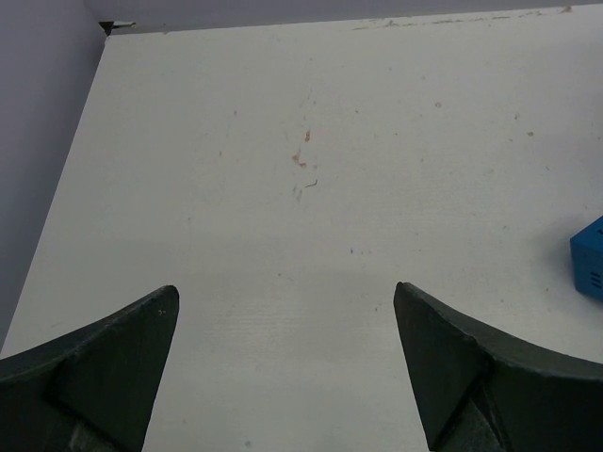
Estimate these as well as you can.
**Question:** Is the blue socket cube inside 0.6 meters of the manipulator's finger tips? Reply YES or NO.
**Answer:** YES

